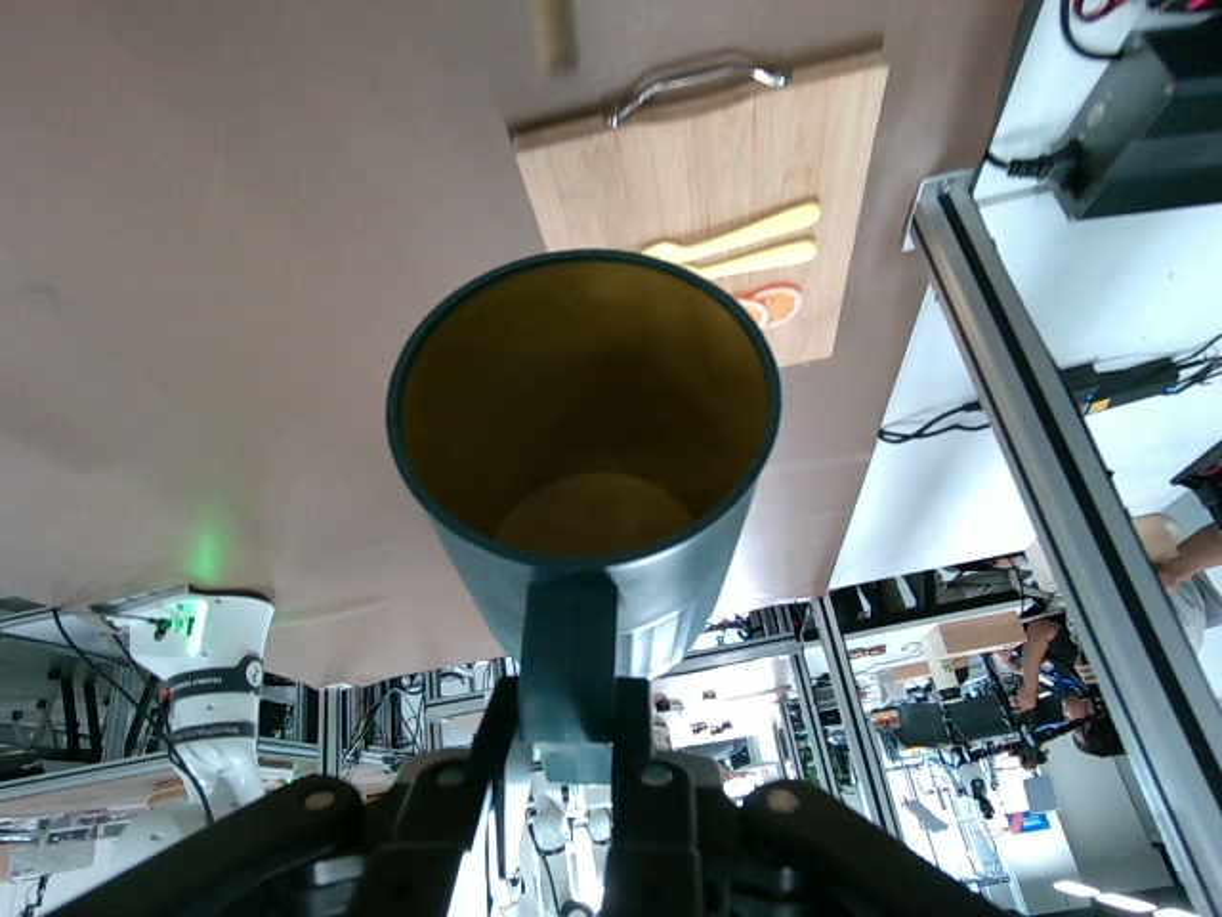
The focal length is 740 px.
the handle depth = 14 cm
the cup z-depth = 23 cm
